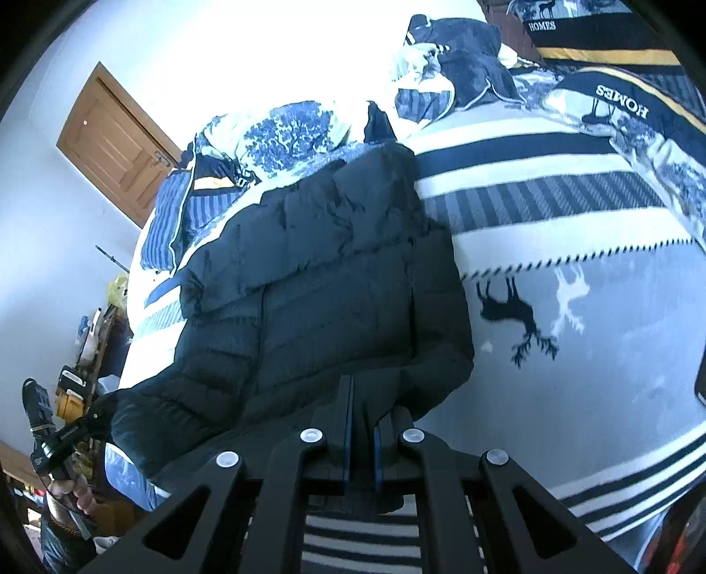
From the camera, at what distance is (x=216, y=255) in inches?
17.47

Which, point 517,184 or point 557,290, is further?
point 517,184

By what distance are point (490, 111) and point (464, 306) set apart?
1.857ft

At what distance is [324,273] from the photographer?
1.145 ft

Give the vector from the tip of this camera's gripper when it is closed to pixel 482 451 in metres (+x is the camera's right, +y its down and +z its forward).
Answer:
(0.110, 0.087, 0.072)

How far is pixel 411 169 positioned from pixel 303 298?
25.7cm

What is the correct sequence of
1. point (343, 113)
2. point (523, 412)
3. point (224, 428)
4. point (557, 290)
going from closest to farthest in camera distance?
point (523, 412) → point (557, 290) → point (224, 428) → point (343, 113)

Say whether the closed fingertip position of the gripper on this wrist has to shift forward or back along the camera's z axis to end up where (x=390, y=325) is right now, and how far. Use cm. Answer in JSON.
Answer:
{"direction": "forward", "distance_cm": 14.6}

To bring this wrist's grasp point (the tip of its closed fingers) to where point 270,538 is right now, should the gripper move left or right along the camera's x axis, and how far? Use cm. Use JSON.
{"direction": "left", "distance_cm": 2.0}

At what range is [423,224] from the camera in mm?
325

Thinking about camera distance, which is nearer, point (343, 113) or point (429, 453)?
point (429, 453)

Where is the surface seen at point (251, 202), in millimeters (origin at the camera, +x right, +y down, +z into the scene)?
(-338, -350, 768)

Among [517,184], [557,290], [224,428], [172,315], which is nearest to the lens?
[557,290]

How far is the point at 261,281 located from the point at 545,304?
14.38 inches

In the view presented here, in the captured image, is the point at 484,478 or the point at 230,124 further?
the point at 230,124

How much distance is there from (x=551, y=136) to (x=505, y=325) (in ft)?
1.453

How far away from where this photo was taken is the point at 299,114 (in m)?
0.609

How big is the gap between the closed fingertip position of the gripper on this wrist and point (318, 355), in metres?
0.169

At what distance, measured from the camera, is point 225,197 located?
0.826m

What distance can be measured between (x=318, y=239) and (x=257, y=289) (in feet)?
0.397

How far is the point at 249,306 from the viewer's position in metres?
0.390

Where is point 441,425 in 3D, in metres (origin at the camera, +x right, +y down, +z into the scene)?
(0.077, 0.104, 0.227)

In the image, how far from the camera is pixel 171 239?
2.594 feet

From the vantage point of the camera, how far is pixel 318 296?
1.097 ft

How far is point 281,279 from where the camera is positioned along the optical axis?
373 millimetres

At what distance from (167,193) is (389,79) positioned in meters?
0.874

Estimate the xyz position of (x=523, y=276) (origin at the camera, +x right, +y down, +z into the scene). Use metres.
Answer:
(0.188, -0.041, 0.267)
